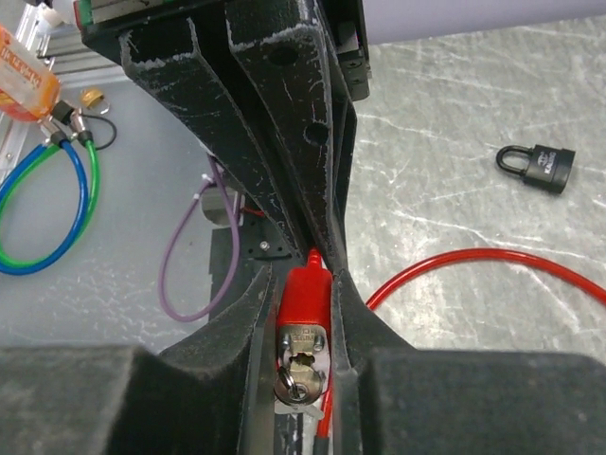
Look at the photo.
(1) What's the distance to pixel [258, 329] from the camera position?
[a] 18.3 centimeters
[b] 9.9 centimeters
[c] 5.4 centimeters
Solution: [b]
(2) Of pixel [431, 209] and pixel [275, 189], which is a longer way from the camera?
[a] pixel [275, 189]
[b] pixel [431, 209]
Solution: [b]
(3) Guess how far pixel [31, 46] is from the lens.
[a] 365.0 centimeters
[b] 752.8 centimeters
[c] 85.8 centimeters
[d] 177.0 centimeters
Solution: [c]
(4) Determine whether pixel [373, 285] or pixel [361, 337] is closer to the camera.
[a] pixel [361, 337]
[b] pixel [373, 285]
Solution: [a]
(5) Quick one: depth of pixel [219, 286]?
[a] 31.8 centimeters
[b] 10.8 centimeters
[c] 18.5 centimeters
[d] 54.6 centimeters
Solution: [d]
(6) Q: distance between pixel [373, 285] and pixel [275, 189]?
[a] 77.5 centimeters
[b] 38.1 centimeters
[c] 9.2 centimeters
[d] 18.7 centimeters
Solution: [b]
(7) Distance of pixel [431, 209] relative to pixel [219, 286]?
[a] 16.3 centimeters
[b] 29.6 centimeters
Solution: [b]
